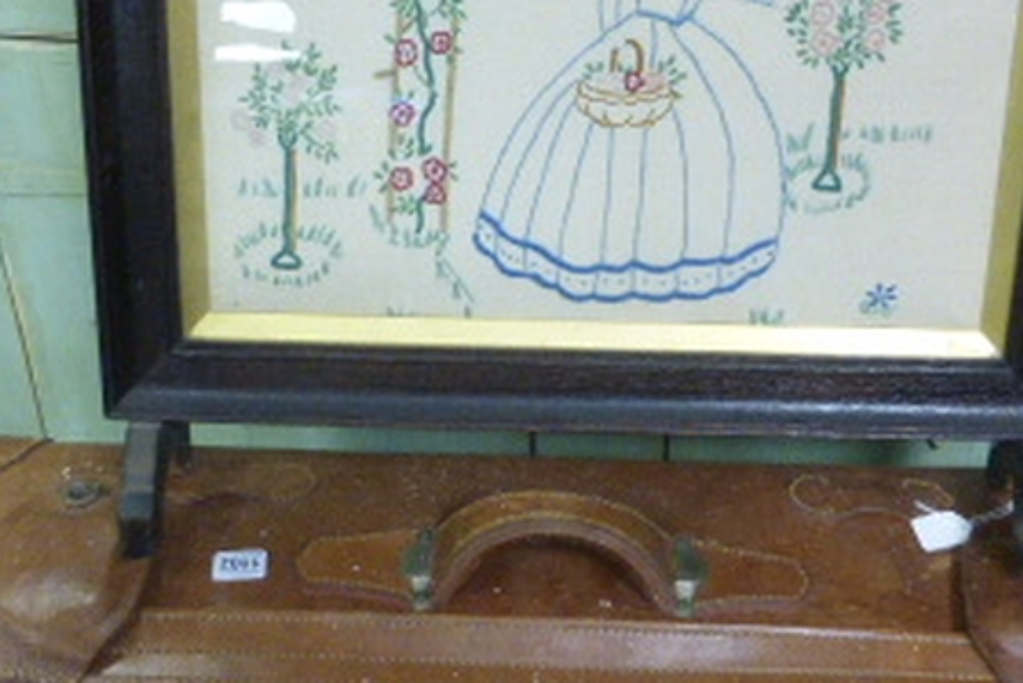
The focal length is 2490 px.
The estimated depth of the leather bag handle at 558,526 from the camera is 1.2 metres.
